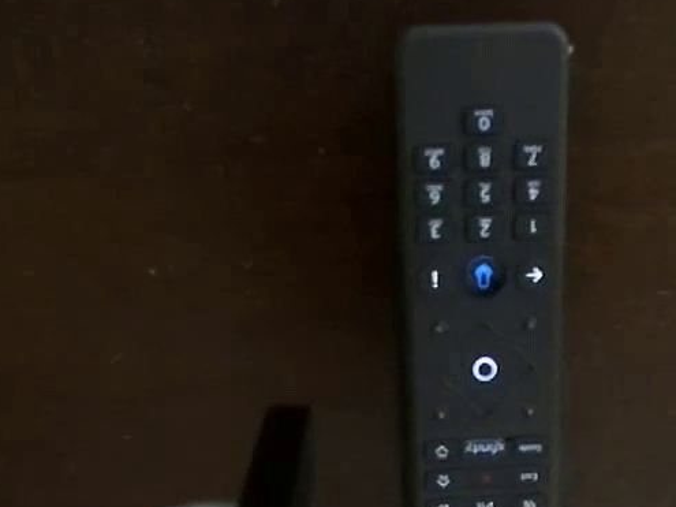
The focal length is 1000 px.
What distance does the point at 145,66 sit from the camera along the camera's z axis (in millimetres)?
287

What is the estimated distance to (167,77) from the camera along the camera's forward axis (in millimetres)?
288

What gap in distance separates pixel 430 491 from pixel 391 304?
0.183 feet

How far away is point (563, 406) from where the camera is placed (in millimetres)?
300

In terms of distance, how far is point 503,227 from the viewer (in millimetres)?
268

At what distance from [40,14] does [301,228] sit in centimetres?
9.2

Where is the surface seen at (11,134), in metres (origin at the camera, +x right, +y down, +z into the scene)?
(-0.092, -0.033, 0.290)

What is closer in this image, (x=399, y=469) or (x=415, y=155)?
(x=415, y=155)

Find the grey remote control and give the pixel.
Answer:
(485,369)

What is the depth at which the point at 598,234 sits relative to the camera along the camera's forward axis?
0.961ft

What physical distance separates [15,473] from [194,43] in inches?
5.47

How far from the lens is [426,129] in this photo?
10.41 inches

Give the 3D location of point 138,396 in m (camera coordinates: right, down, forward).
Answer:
(-0.059, 0.043, 0.301)

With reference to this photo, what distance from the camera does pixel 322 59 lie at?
286 millimetres

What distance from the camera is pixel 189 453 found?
303 mm

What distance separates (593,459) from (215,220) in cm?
13.6

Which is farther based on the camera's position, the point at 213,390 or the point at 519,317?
the point at 213,390
